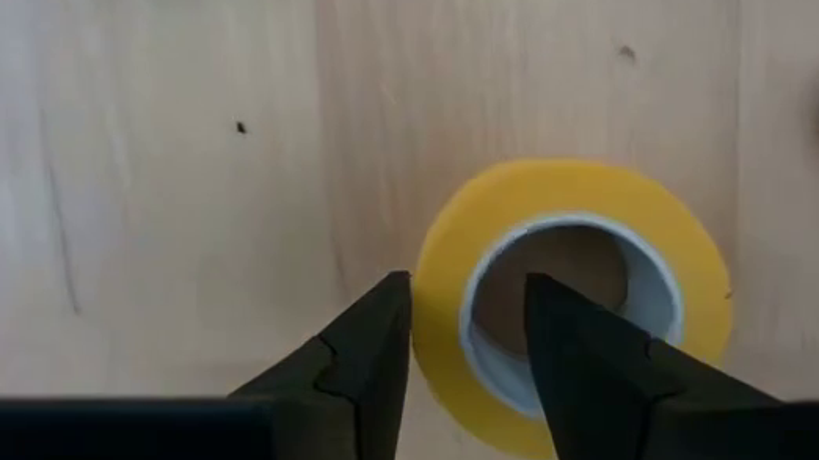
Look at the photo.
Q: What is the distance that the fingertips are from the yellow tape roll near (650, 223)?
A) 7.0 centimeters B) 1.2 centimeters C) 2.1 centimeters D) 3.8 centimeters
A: D
